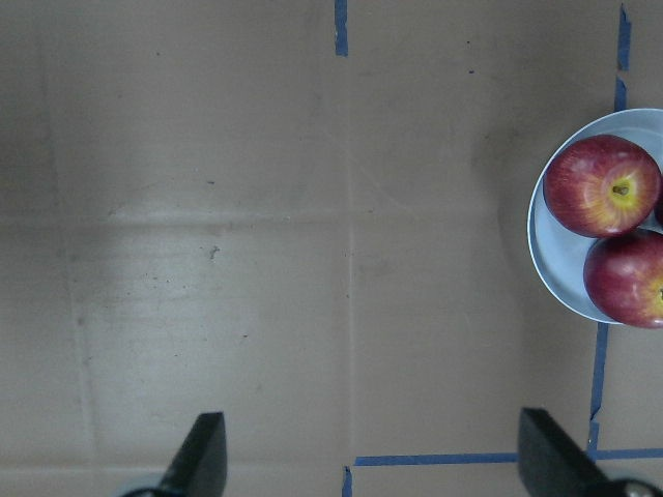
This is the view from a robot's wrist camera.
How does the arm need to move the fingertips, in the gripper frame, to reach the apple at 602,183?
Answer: 181 millimeters right, 88 millimeters up and 193 millimeters forward in the hand's frame.
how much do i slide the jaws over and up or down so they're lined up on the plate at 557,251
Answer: Move 181 millimeters right and 32 millimeters up.
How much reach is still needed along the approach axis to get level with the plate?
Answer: Around 258 millimeters to go.
